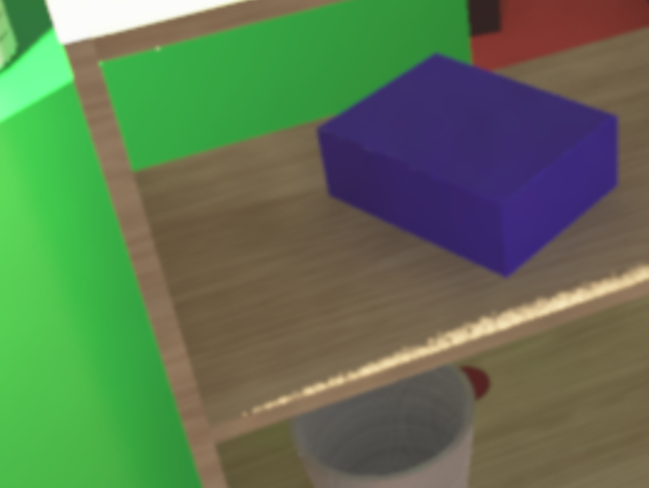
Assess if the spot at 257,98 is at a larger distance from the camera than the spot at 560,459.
Yes
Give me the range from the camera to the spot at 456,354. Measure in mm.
About 443mm
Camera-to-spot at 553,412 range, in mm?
About 609mm
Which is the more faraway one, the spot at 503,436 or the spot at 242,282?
The spot at 503,436
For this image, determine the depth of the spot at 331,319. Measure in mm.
About 461mm
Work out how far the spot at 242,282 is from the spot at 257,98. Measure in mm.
About 208mm
